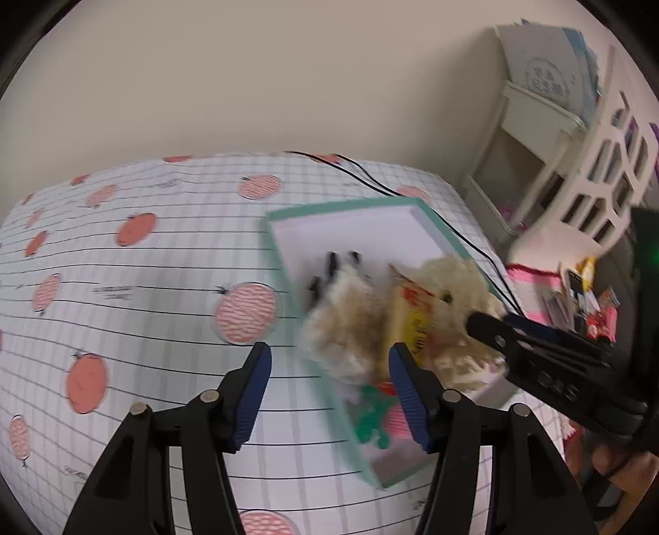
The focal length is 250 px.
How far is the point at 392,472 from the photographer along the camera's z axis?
160 mm

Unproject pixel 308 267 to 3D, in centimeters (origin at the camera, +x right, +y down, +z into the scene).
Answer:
(-2.2, -1.7, 27.1)

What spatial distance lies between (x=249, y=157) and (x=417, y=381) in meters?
0.453

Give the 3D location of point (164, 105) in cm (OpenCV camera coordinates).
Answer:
(-32.6, -35.3, 32.7)

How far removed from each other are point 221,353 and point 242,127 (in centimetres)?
43.2

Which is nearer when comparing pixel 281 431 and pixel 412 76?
pixel 281 431

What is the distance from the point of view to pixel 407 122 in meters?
0.431

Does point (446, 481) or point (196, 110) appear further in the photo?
point (196, 110)

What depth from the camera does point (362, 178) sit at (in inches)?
16.15

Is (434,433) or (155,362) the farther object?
(155,362)

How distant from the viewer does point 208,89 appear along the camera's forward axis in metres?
0.330

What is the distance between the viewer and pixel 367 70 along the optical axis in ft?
1.115

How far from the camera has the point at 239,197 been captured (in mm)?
333

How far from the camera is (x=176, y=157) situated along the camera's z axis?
383 mm

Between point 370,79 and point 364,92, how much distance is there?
0.102 ft

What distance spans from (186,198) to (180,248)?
4.13 inches

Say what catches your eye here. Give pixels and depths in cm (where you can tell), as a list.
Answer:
- yellow snack packet (412,324): 16.4 cm
- cream lace cloth (457,283)

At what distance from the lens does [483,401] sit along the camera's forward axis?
0.670ft
